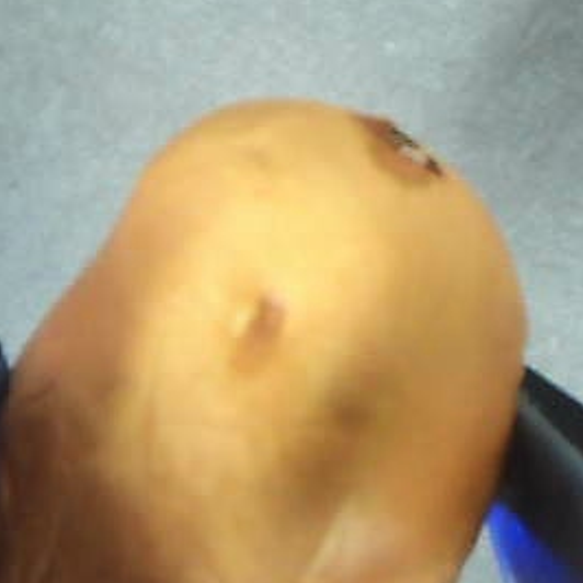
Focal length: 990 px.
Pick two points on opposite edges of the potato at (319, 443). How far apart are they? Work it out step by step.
True size ≈ 5.5 cm
Endpoints: (11, 375), (495, 482)
Size in the image = √((495 − 11)² + (482 − 375)²) = 496 px
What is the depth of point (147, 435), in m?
0.093
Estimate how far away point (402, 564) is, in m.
0.093
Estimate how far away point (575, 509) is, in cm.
10.1
